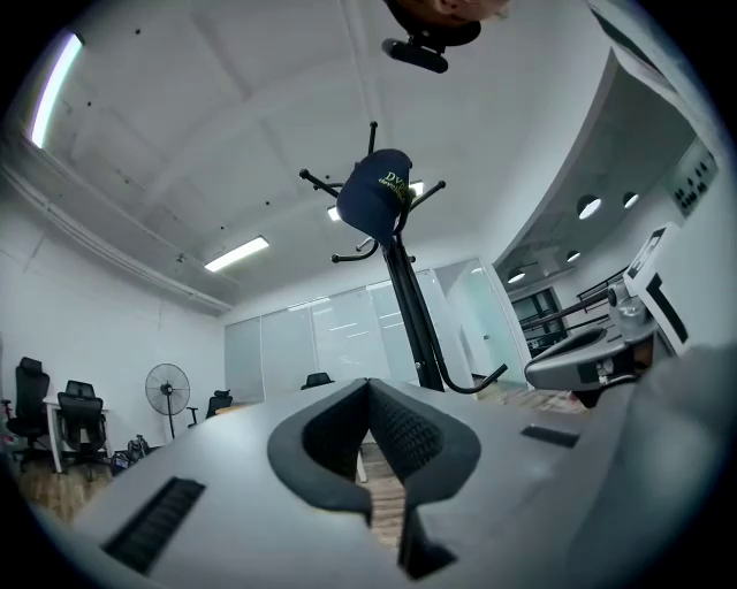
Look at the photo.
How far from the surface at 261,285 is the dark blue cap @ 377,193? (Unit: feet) Around 12.8 ft.
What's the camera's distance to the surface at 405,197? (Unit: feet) Around 0.9 ft.
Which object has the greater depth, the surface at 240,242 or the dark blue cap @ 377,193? The surface at 240,242.
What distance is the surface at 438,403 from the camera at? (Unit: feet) Around 0.2 ft.
